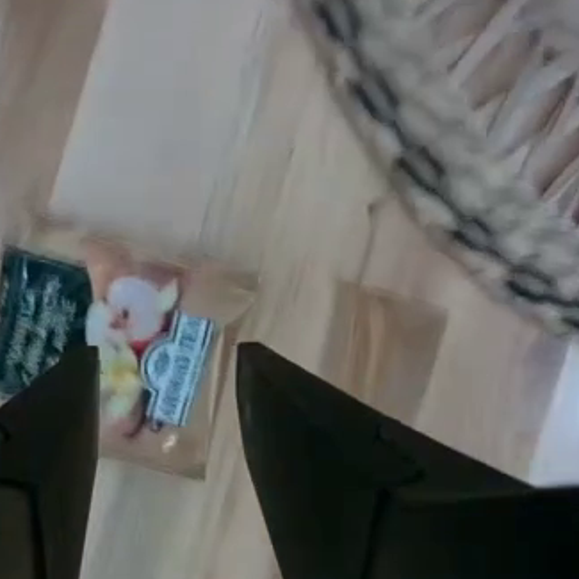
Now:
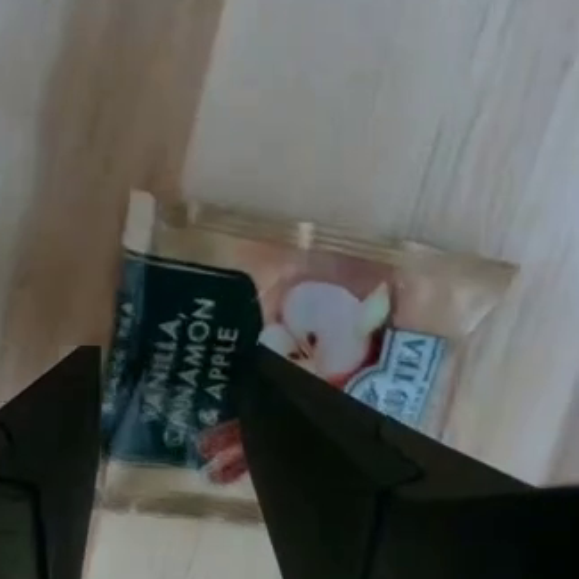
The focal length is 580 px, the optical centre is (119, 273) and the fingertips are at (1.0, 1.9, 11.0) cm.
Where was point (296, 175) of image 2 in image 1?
[122, 206]
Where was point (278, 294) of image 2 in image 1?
[104, 283]
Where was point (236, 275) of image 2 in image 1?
[77, 268]
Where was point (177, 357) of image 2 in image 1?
[33, 319]
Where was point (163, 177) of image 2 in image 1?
[36, 197]
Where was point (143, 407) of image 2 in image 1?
[10, 353]
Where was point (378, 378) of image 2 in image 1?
[169, 346]
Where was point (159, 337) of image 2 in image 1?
[23, 305]
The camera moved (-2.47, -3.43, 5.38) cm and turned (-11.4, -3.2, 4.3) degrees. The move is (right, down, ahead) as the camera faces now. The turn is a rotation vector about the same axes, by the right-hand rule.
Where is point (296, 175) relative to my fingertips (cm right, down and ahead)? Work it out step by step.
Match in image 1: (122, 206)
Lens distortion: small
Corrected for the turn = (122, 206) rotated by (11.4, 3.2, -4.3) degrees = (146, 83)
Disparity in x = 146 - 296 = -150 px
Pixels from centre = 146 - 119 = 27 px
Depth = (focal length * move right - pixels from centre * move ahead) / disparity = (580 * (-2.47) - 27 * 5.38) / (-150) = (-1432.6 - 145.26) / (-150) = -1577.86 / (-150) = 10.5 cm
Right of the camera = (x - centre x) * depth / focal length = (296 - 119) * 10.5 / 580 = 3.2 cm
Down from the camera = (y - centre y) * depth / focal length = (175 - 273) * 10.5 / 580 = -1.8 cm
From the fingertips = (right, down, depth) - fingertips = (3.2, -1.8, 10.5) - (1.0, 1.9, 11.0) = (2.2, -3.7, -0.5) cm
Between the fingers? no
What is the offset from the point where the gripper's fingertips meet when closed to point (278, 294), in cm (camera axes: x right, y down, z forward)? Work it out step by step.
Match in image 1: (104, 283)
Lens distortion: small
Corrected for the turn = (104, 283) rotated by (11.4, 3.2, -4.3) degrees = (133, 166)
Disparity in x = 133 - 278 = -145 px
Pixels from centre = 133 - 119 = 14 px
Depth = (focal length * move right - pixels from centre * move ahead) / disparity = (580 * (-2.47) - 14 * 5.38) / (-145) = (-1432.6 - 75.32) / (-145) = -1507.92 / (-145) = 10.4 cm
Right of the camera = (x - centre x) * depth / focal length = (278 - 119) * 10.4 / 580 = 2.9 cm
Down from the camera = (y - centre y) * depth / focal length = (294 - 273) * 10.4 / 580 = 0.4 cm
From the fingertips = (right, down, depth) - fingertips = (2.9, 0.4, 10.4) - (1.0, 1.9, 11.0) = (1.9, -1.5, -0.6) cm
Between the fingers? maybe
